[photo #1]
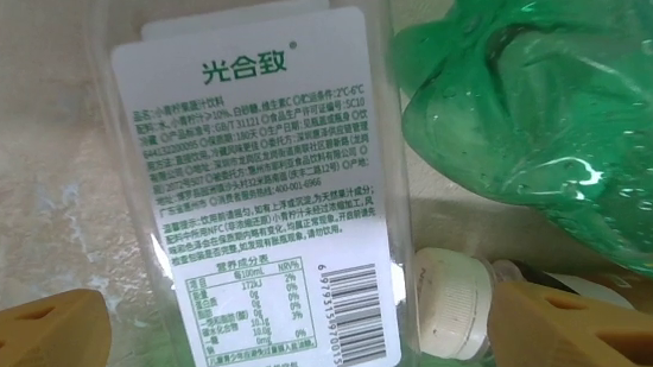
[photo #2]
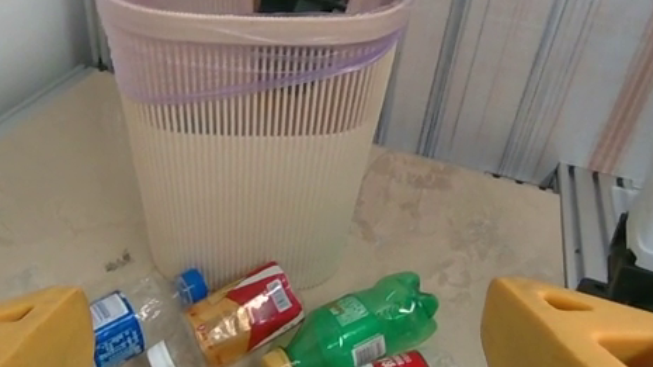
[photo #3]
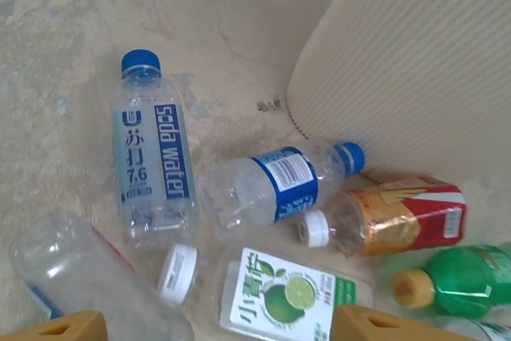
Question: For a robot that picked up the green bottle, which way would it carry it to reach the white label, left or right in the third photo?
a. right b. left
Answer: b. left

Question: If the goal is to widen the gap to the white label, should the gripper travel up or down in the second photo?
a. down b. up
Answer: b. up

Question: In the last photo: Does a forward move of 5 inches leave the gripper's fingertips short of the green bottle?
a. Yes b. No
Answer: a. Yes

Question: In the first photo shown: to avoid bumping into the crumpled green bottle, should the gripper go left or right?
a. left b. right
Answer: a. left

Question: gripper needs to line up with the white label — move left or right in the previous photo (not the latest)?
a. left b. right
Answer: b. right

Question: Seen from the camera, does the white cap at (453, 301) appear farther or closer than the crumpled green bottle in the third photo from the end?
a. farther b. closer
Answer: a. farther

